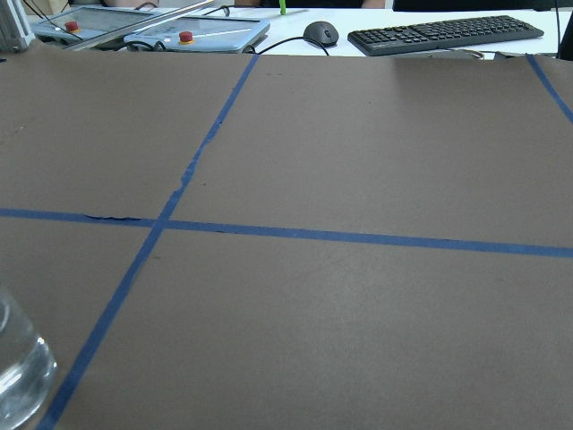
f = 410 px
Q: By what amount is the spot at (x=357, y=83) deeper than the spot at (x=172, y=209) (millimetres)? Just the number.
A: 197
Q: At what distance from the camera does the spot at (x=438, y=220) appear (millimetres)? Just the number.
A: 342
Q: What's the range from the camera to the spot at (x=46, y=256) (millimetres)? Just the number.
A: 319
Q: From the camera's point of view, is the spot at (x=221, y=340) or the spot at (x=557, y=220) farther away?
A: spot at (x=557, y=220)
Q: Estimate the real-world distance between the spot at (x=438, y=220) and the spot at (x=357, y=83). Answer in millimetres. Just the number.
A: 283
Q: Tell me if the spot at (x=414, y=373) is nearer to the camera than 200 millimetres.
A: no
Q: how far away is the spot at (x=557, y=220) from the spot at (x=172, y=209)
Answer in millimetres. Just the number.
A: 323
